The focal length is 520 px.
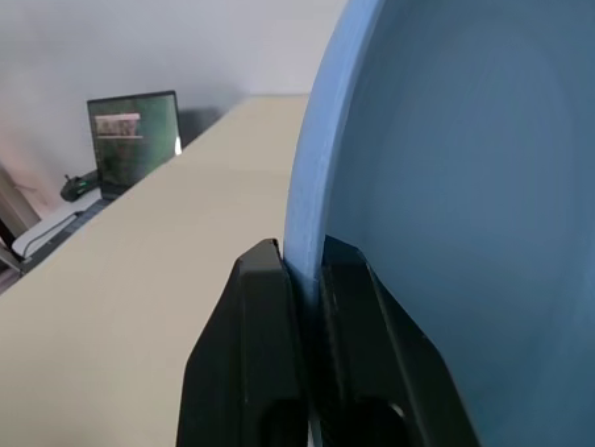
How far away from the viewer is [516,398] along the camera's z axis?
174 millimetres

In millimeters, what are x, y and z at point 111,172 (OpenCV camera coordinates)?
(-397, -109, 1072)

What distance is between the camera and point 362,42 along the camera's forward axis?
7.6cm

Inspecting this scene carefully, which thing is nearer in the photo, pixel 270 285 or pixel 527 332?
pixel 270 285

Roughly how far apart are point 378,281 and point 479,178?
0.267 feet

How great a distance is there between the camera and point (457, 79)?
0.429 ft

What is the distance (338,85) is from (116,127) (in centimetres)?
102.9

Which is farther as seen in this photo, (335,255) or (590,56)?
(590,56)

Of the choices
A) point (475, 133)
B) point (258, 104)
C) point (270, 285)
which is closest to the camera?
point (270, 285)

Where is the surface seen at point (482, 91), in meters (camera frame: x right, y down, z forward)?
(0.048, -0.034, 0.139)

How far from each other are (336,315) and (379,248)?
0.175 feet

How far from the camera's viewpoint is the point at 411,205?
128 millimetres

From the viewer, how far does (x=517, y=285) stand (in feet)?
0.57

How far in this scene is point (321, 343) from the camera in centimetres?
7.4

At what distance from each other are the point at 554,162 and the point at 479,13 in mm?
65

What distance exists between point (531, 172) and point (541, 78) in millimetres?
28

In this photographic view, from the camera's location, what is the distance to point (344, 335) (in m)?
0.07

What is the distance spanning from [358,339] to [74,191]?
1249 mm

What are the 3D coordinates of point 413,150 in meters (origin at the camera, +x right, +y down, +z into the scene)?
(0.027, -0.017, 0.125)

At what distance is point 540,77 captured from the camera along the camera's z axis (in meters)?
0.15

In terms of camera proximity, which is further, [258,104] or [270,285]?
[258,104]

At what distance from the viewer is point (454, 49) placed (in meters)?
0.13

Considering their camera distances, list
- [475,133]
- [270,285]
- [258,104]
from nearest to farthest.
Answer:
[270,285] < [475,133] < [258,104]
